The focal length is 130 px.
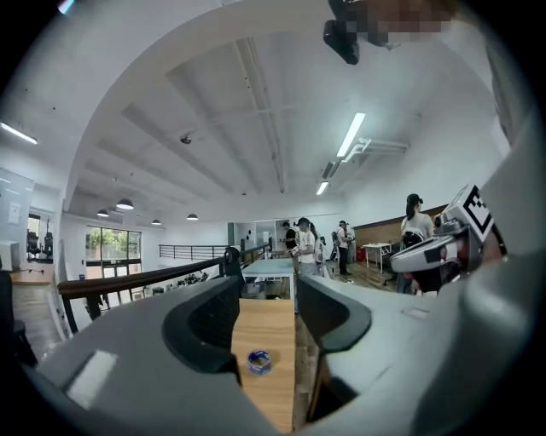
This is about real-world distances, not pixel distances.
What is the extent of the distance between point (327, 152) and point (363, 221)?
10.603ft

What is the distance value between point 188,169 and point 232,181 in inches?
74.15

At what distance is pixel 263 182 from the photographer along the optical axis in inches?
216.46

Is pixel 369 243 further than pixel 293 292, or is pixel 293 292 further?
pixel 369 243

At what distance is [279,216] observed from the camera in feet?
19.26

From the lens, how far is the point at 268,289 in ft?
10.02

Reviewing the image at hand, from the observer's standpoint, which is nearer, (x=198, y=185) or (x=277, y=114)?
(x=277, y=114)

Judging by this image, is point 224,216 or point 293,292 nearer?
point 293,292

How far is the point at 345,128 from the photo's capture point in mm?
2323

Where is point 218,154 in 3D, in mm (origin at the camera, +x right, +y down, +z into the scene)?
(-1553, -1880, 3522)

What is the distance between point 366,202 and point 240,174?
499.6 centimetres

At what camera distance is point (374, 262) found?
3797 millimetres

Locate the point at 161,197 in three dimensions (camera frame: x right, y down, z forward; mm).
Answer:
(-5433, -972, 5287)

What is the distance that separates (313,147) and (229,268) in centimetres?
346.3

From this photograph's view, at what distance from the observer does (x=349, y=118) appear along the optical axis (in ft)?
6.70

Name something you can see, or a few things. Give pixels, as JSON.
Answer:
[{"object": "tape", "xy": [258, 362]}]

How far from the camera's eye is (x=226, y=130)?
262.4 centimetres

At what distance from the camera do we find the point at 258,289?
4.668 feet
